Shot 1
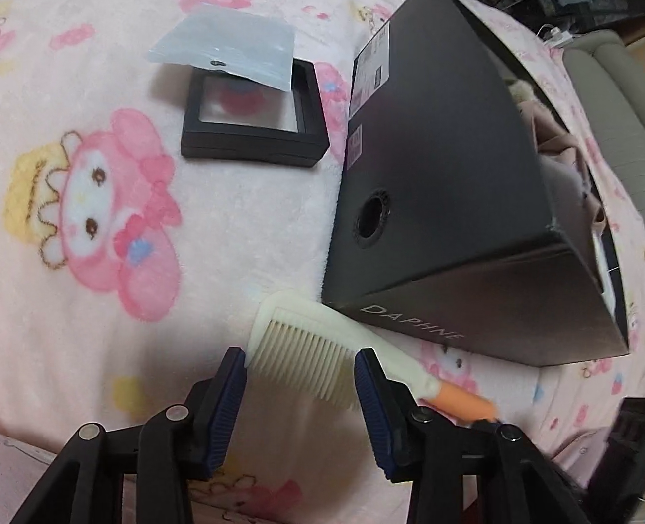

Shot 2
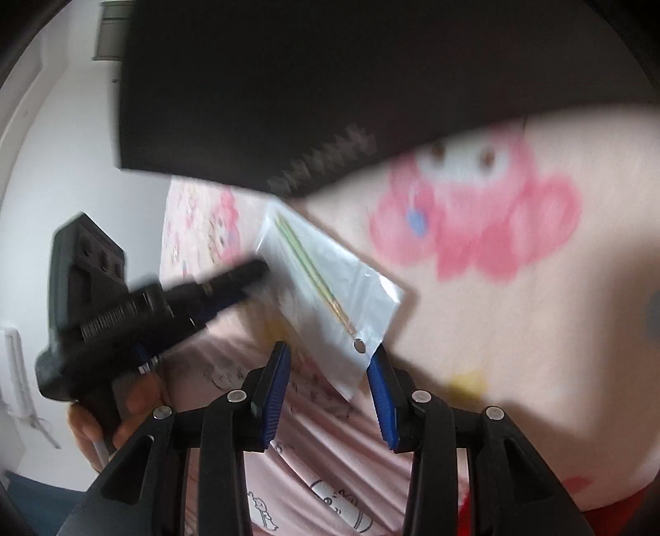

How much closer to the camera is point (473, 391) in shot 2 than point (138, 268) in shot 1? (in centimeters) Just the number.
3.7
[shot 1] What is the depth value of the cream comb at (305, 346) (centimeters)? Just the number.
14.0
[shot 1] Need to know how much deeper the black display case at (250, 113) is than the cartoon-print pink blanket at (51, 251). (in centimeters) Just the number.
6.1
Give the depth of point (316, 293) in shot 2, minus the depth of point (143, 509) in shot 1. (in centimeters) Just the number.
10.2
